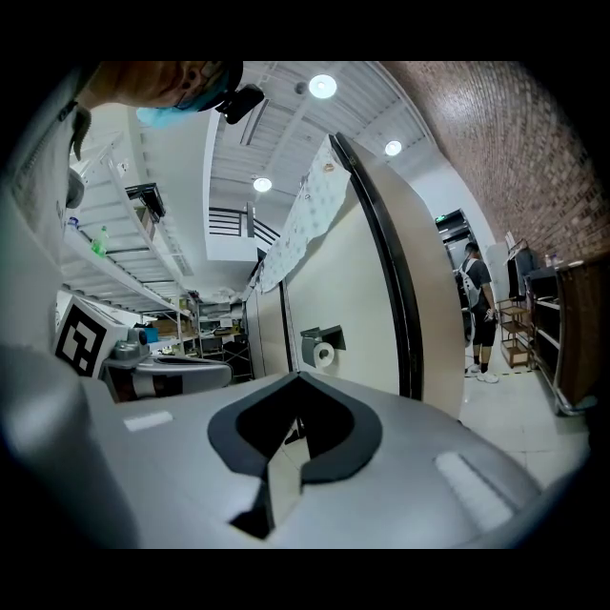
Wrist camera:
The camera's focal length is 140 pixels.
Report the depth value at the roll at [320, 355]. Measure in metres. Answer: 0.51 m
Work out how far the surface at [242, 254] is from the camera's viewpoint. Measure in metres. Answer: 2.83 m
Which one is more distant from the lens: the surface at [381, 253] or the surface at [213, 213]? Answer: the surface at [213, 213]
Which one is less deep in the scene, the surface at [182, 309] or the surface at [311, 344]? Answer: the surface at [311, 344]
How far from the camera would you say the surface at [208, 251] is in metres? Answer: 2.47 m
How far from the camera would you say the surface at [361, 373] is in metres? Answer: 0.43 m
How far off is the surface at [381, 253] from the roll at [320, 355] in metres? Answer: 0.40 m
